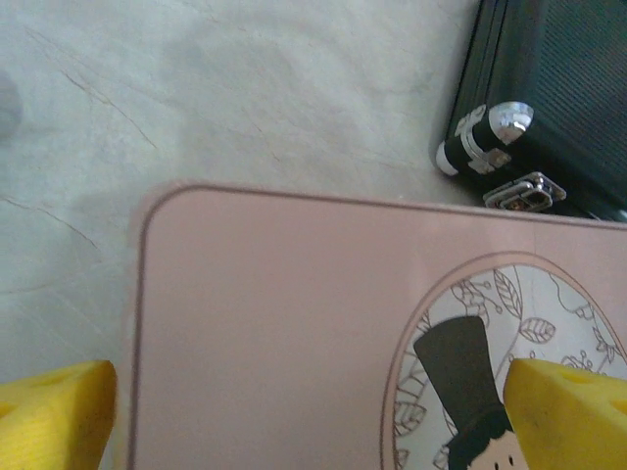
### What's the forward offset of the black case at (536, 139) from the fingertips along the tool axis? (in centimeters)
~13.2 centimeters

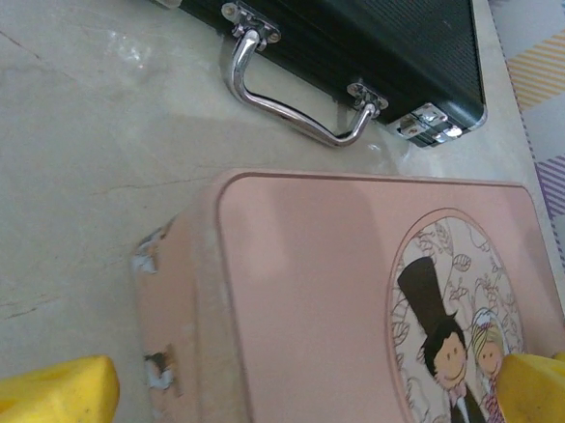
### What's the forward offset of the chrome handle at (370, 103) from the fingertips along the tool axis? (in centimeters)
~20.7 centimeters

